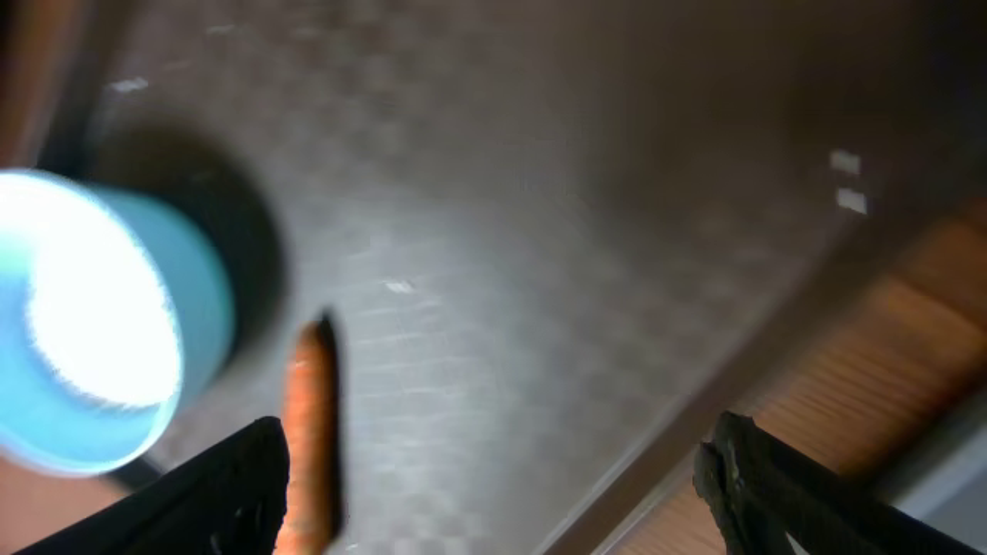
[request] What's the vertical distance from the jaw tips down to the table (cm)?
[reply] The drop is 10.9 cm.
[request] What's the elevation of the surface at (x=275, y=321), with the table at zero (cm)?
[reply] It's 0.0 cm up.
